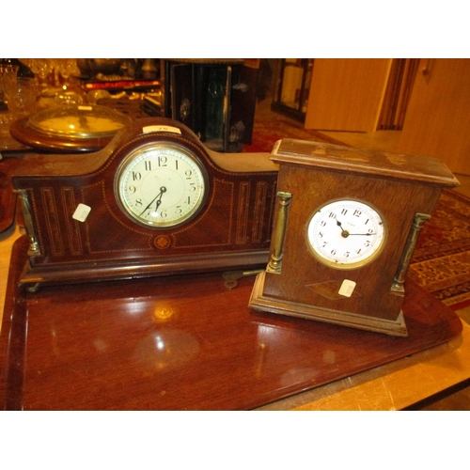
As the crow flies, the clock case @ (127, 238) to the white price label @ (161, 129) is 12.5 cm.
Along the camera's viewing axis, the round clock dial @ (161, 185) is 59.2 cm out.
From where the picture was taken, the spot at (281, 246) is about 57.7 cm away.
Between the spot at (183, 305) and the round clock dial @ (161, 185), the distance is 12.8 cm.
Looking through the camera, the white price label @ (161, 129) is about 57.5 cm away.
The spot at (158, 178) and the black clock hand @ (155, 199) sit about 2.5 cm from each other.
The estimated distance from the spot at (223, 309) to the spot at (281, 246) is 9.3 cm.
